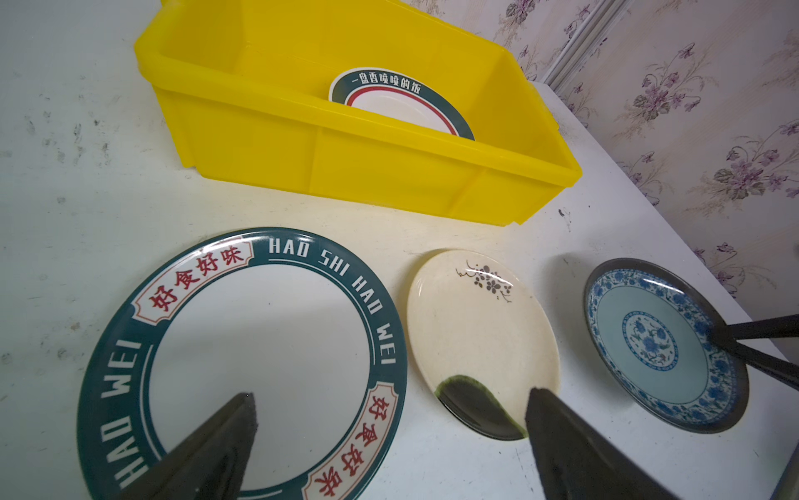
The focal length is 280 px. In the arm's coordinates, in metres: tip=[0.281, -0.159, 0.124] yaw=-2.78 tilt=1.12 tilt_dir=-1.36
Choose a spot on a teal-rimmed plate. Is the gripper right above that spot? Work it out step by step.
Teal-rimmed plate: pixel (259, 346)
Where the gripper would land: (338, 435)
Offset right in the image ≈ -0.058 m
Offset up in the image ≈ 0.047 m
Image right, in the arm's axes = (cos(yaw), sin(yaw)) = (cos(-2.78), sin(-2.78)) = (-0.935, -0.354)
Image up, in the arm's axes = (-sin(yaw), cos(yaw)) = (0.354, -0.935)
Move = offset right * image right + offset up * image up = -0.058 * (-0.935, -0.354) + 0.047 * (0.354, -0.935) = (0.071, -0.023) m
Target = tip + move = (0.281, -0.159) + (0.071, -0.023) = (0.352, -0.182) m
Distance to move = sqrt(0.071^2 + (-0.023)^2) = 0.075 m
Lined up (within 0.02 m)? 0.075 >= 0.02, so no
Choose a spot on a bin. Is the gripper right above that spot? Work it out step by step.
Bin: pixel (346, 159)
Where the gripper would land: (338, 435)
Offset right in the image ≈ -0.022 m (measured in the arm's xy plane; from this camera angle, the point appears right of the landing spot)
Offset up in the image ≈ 0.178 m
Image right, in the arm's axes = (cos(yaw), sin(yaw)) = (cos(-2.78), sin(-2.78)) = (-0.935, -0.354)
Image up, in the arm's axes = (-sin(yaw), cos(yaw)) = (0.354, -0.935)
Move = offset right * image right + offset up * image up = -0.022 * (-0.935, -0.354) + 0.178 * (0.354, -0.935) = (0.084, -0.159) m
Target = tip + move = (0.281, -0.159) + (0.084, -0.159) = (0.365, -0.318) m
Distance to move = sqrt(0.084^2 + (-0.159)^2) = 0.180 m
Lined up (within 0.02 m)? 0.180 >= 0.02, so no
